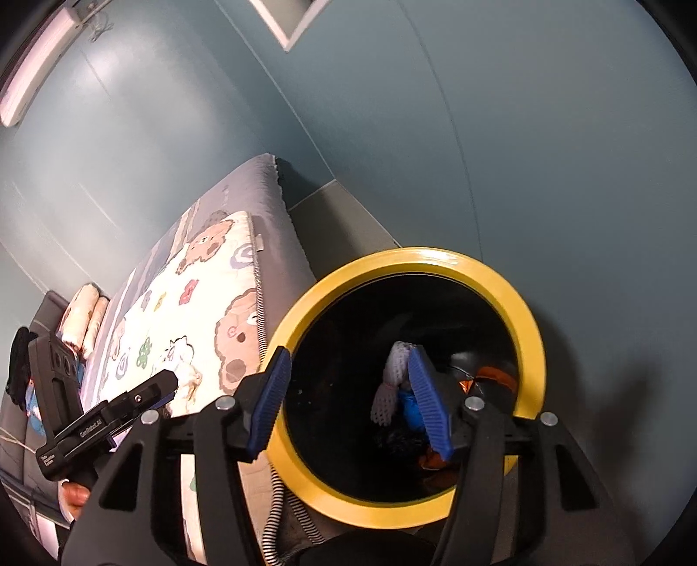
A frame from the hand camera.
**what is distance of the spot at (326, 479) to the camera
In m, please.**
approximately 0.195 m

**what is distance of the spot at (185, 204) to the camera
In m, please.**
approximately 1.512 m

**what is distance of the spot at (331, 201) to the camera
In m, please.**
approximately 1.612 m

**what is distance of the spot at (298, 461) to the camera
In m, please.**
approximately 0.200 m

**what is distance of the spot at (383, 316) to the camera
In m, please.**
approximately 0.345 m

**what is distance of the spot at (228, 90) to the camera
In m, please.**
approximately 1.170 m

